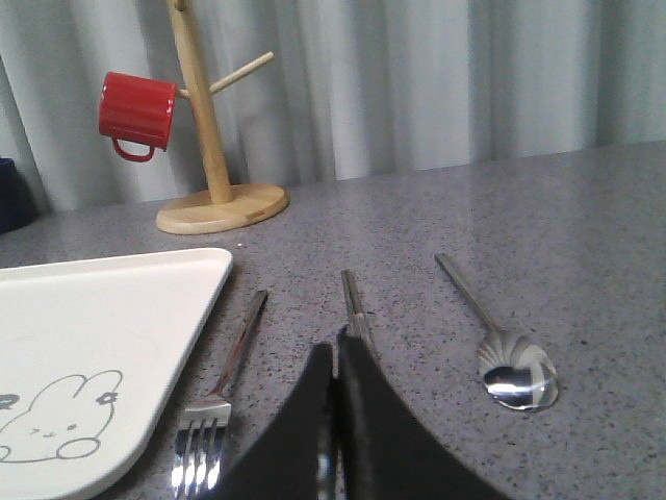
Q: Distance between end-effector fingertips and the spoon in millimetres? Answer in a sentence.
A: Measured from the fingertips, the spoon is 172mm away.
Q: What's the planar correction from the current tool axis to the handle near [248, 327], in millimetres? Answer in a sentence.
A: The sideways and vertical offset from the gripper's axis to the handle near [248, 327] is 58mm to the left and 103mm down.
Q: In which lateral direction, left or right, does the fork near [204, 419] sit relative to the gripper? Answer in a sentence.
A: To line up with the fork near [204, 419], the gripper must shift left.
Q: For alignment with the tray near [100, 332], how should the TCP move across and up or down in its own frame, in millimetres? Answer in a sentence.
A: Aligning the claw with the tray near [100, 332] in the end effector's frame takes 163mm to the left and 115mm down.
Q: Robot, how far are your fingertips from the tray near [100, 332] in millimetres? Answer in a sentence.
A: The tray is located 291mm from the end effector's fingertips.
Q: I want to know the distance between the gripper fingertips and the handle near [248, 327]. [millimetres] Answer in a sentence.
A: From the end effector fingertips to the handle near [248, 327] it is 230mm.
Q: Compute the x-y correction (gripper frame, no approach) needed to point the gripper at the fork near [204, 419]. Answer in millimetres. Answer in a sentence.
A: In the gripper frame, pointing the fingers straight at the fork near [204, 419] calls for a shift of 63mm to the left and 95mm down.
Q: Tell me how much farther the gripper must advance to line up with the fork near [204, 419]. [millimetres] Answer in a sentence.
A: Counting only the direction the gripper points, the fork near [204, 419] is ahead of the jaw tips by 100mm.
